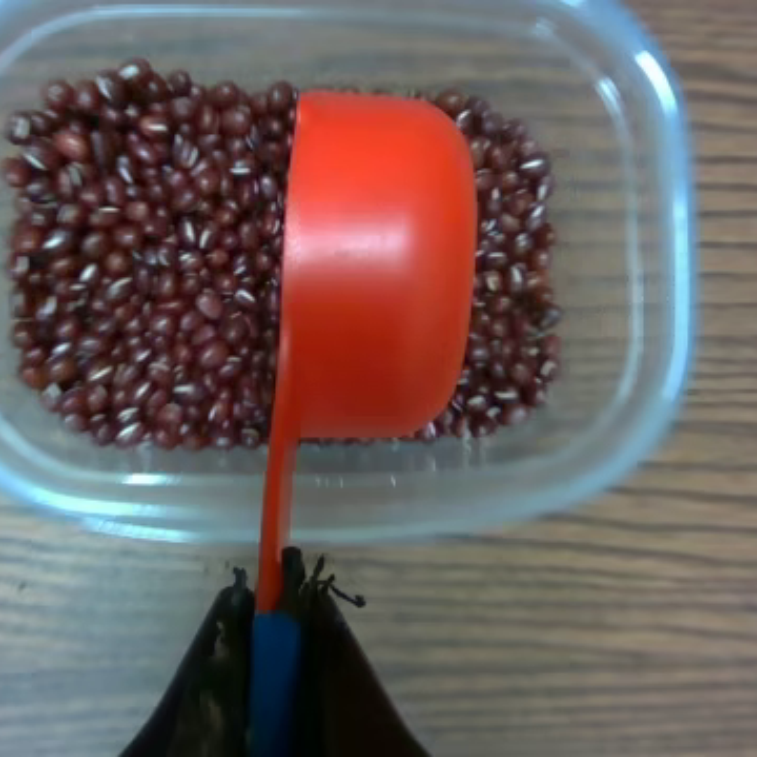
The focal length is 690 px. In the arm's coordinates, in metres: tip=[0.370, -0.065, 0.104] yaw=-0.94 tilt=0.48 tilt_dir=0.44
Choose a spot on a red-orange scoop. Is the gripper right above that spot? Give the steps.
Red-orange scoop: pixel (381, 202)
Spot straight below the gripper: (259, 506)
Offset right in the picture ≈ 0.012 m
Offset up in the picture ≈ 0.061 m
Picture right, in the arm's axes = (cos(yaw), sin(yaw)) = (cos(-0.94), sin(-0.94)) = (0.590, -0.808)
Picture up, in the arm's axes = (-sin(yaw), cos(yaw)) = (0.808, 0.590)
Move = offset right × picture right + offset up × picture up = 0.012 × (0.590, -0.808) + 0.061 × (0.808, 0.590) = (0.056, 0.026) m
Goal = tip + move = (0.370, -0.065) + (0.056, 0.026) = (0.426, -0.039) m
Distance to move = √(0.056² + 0.026²) = 0.062 m
Lined up (within 0.02 m)? 0.062 ≥ 0.02, so no
